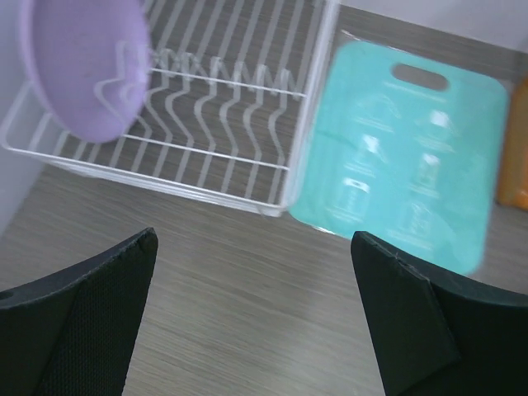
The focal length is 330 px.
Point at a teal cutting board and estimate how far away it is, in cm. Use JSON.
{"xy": [404, 153], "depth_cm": 43.0}
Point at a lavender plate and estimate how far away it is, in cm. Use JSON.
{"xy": [70, 37], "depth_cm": 33.4}
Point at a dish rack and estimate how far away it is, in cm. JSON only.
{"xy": [217, 136], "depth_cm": 44.2}
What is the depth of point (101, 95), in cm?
38.6
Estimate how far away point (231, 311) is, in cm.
37.4
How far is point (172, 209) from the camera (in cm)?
41.4
